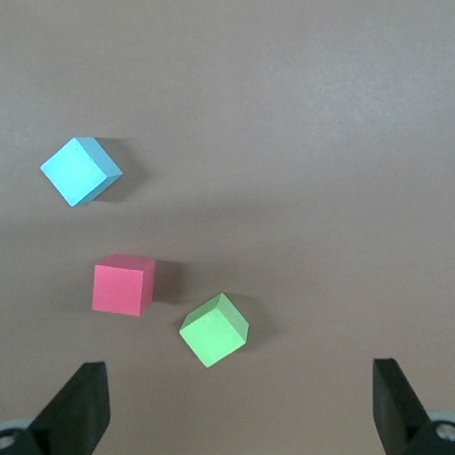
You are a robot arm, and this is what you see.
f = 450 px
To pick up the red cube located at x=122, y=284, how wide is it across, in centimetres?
The real width of the red cube located at x=122, y=284 is roughly 7.6 centimetres.
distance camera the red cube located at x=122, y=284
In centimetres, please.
Looking through the camera, the red cube located at x=122, y=284 is about 55.5 centimetres away.
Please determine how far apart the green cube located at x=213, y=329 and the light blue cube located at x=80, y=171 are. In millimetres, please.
Measured point to point, the green cube located at x=213, y=329 and the light blue cube located at x=80, y=171 are 248 millimetres apart.
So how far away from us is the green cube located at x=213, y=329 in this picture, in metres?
The estimated depth of the green cube located at x=213, y=329 from the camera is 0.554 metres.
